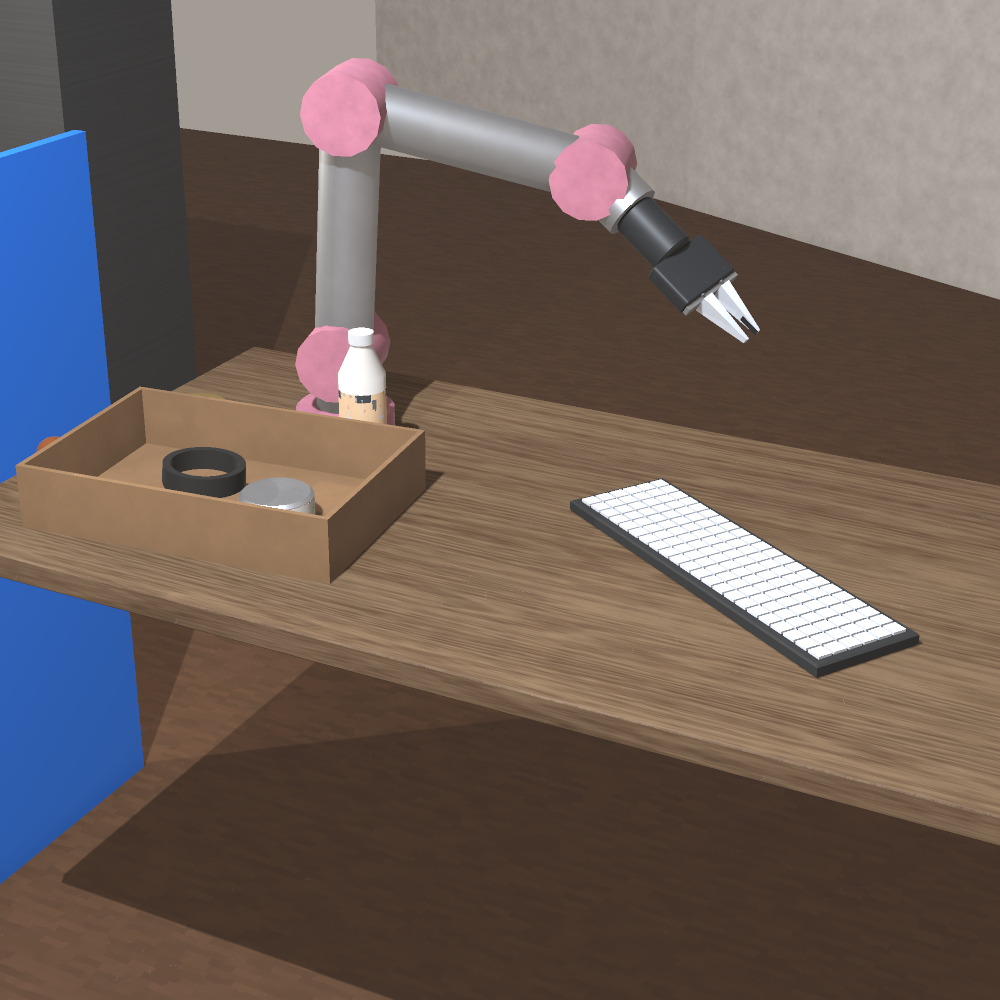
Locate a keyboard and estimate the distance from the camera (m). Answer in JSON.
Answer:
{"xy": [746, 577], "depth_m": 1.807}

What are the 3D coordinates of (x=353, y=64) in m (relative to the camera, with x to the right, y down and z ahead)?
(-0.171, -0.509, 2.025)

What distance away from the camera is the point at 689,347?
4880mm

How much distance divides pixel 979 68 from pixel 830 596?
3.793m

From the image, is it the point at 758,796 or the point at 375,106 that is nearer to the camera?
the point at 375,106

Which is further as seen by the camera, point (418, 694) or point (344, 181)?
point (418, 694)

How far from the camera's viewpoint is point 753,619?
173.1 centimetres

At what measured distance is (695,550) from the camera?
1863mm

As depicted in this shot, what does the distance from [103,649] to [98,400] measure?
1.359 ft

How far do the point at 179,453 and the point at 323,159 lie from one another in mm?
387

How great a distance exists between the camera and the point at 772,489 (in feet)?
6.727

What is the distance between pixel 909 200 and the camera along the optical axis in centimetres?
545.7

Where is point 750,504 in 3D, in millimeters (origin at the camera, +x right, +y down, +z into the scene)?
(291, 5, 2012)

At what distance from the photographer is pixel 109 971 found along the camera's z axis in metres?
2.473

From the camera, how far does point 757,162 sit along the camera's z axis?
590.5 centimetres

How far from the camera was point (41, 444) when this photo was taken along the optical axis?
2060 millimetres

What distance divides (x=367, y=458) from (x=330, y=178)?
13.07 inches

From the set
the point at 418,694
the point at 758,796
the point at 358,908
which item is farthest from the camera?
the point at 418,694
